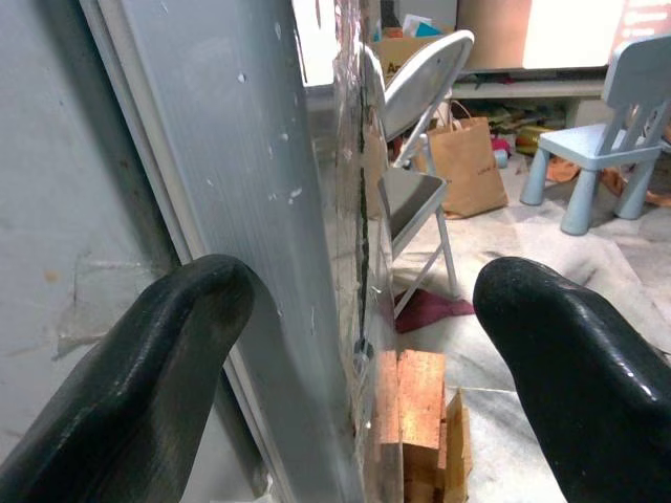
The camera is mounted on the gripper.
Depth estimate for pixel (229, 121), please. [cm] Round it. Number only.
8
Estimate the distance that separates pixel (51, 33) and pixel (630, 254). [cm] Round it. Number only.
149
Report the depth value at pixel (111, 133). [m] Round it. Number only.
0.09
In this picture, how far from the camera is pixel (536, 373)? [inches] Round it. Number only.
3
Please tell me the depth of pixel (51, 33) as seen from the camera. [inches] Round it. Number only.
3
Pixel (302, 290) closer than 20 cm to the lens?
yes
